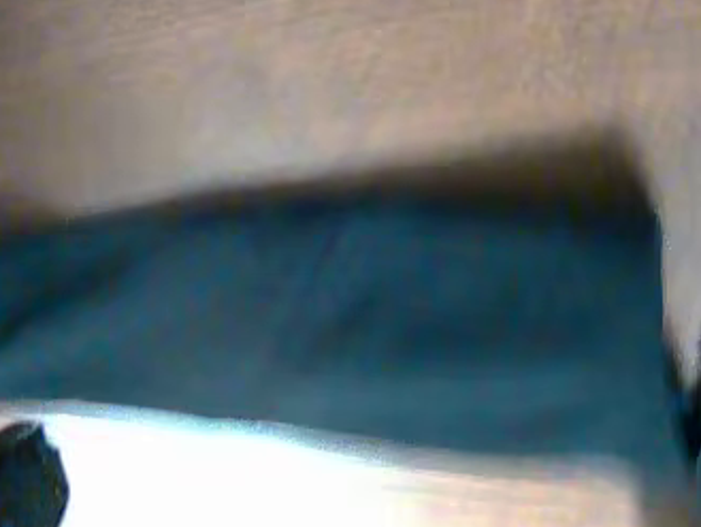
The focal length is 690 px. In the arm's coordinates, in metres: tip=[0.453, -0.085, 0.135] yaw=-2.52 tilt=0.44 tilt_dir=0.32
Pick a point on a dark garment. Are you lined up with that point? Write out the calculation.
Dark garment: at (439, 325)
Spot straight below the gripper: (553, 207)
Offset right in the picture: about -0.030 m
Offset up in the picture: about -0.038 m
Picture right, in the arm's axes = (cos(yaw), sin(yaw)) = (cos(-2.52), sin(-2.52)) = (-0.813, -0.582)
Picture up, in the arm's axes = (-sin(yaw), cos(yaw)) = (0.582, -0.813)
Move = offset right * picture right + offset up * picture up = -0.030 * (-0.813, -0.582) + (-0.038) * (0.582, -0.813) = (0.002, 0.048) m
Target = tip + move = (0.453, -0.085) + (0.002, 0.048) = (0.455, -0.037) m
Length of the move = sqrt(0.002^2 + 0.048^2) = 0.048 m
Lined up (within 0.02 m)? 0.048 >= 0.02, so no
